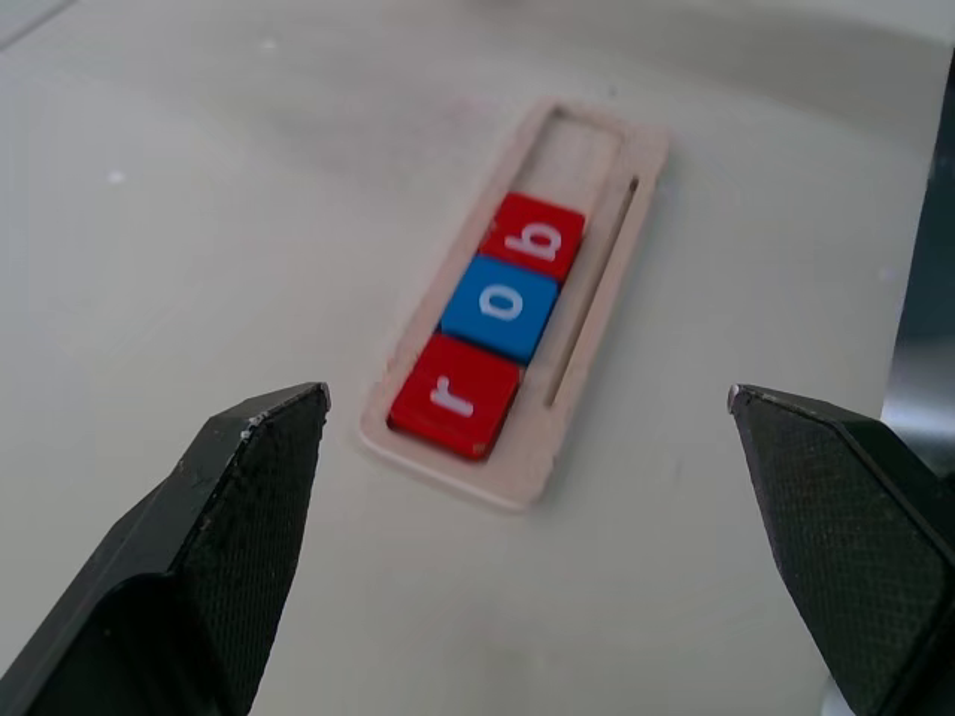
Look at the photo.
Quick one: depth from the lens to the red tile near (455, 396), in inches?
6.8 in
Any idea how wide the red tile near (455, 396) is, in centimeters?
3.1 cm
